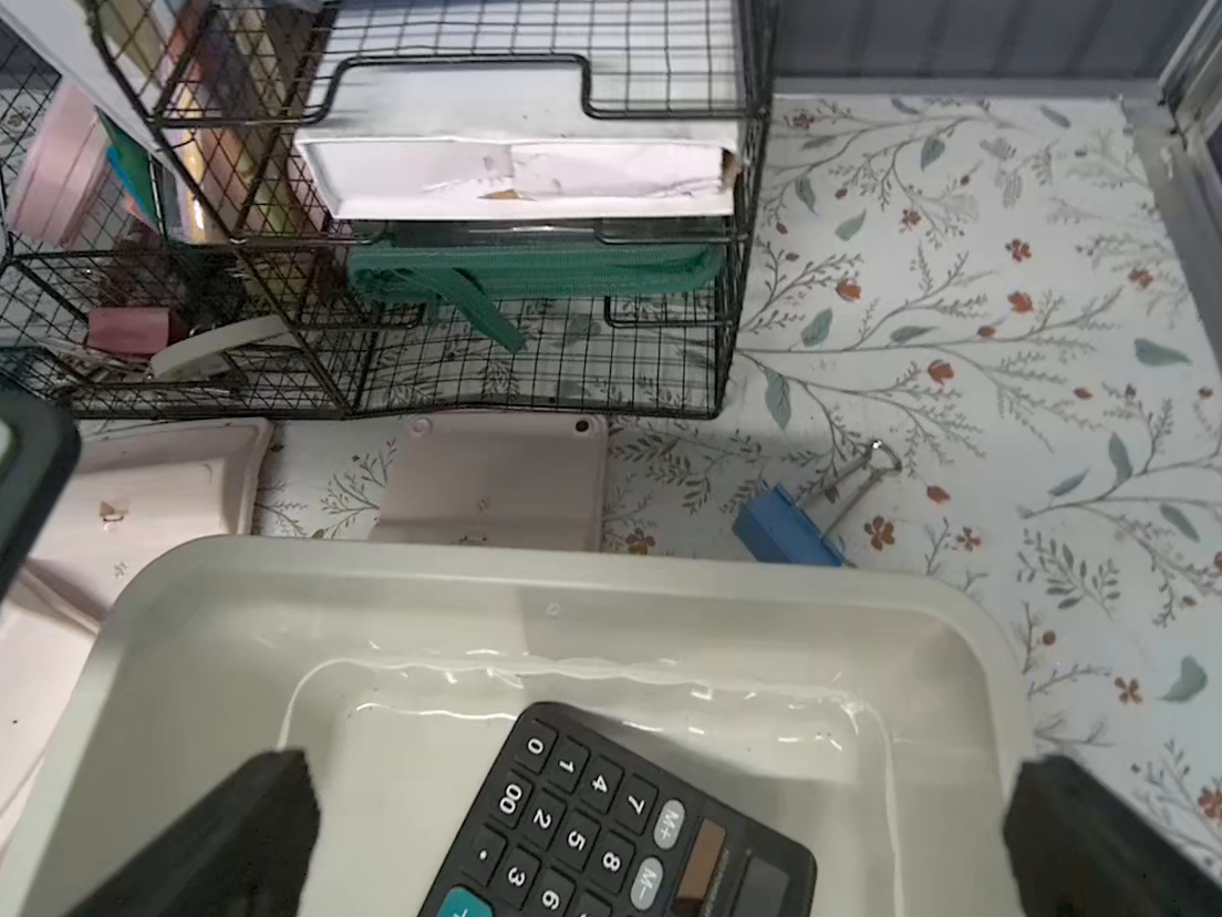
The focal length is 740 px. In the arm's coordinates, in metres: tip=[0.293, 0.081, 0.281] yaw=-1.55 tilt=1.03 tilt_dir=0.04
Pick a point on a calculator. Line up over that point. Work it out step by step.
Calculator: at (614, 915)
Going straight down, the gripper lands at: (692, 851)
Offset right in the image ≈ -0.030 m
Offset up in the image ≈ -0.019 m
Image right, in the arm's axes = (cos(yaw), sin(yaw)) = (cos(-1.55), sin(-1.55)) = (0.021, -1.000)
Image up, in the arm's axes = (-sin(yaw), cos(yaw)) = (1.000, 0.021)
Move = offset right × image right + offset up × image up = -0.030 × (0.021, -1.000) + (-0.019) × (1.000, 0.021) = (-0.020, 0.030) m
Target = tip + move = (0.293, 0.081) + (-0.020, 0.030) = (0.273, 0.111) m
Distance to move = √((-0.020)² + 0.030²) = 0.036 m
Already lined up (within 0.02 m)? 0.036 ≥ 0.02, so no
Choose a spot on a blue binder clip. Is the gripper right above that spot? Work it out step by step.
Blue binder clip: at (777, 527)
Going straight down, the gripper lands at: (692, 851)
Offset right in the image ≈ 0.046 m
Offset up in the image ≈ 0.136 m
Image right, in the arm's axes = (cos(yaw), sin(yaw)) = (cos(-1.55), sin(-1.55)) = (0.021, -1.000)
Image up, in the arm's axes = (-sin(yaw), cos(yaw)) = (1.000, 0.021)
Move = offset right × image right + offset up × image up = 0.046 × (0.021, -1.000) + 0.136 × (1.000, 0.021) = (0.137, -0.043) m
Target = tip + move = (0.293, 0.081) + (0.137, -0.043) = (0.430, 0.038) m
Distance to move = √(0.137² + (-0.043)²) = 0.144 m
Lined up (within 0.02 m)? 0.144 ≥ 0.02, so no
